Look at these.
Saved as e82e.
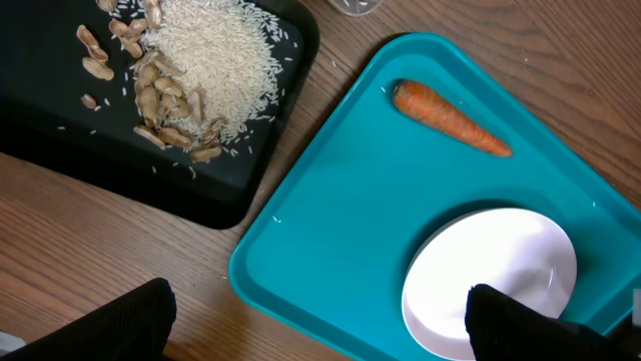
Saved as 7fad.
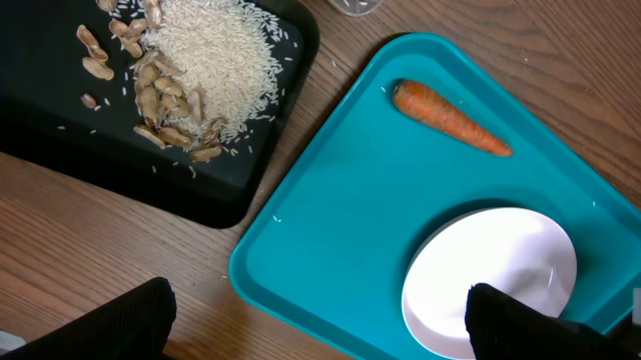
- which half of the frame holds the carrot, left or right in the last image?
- right
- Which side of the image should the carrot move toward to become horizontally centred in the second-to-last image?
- left
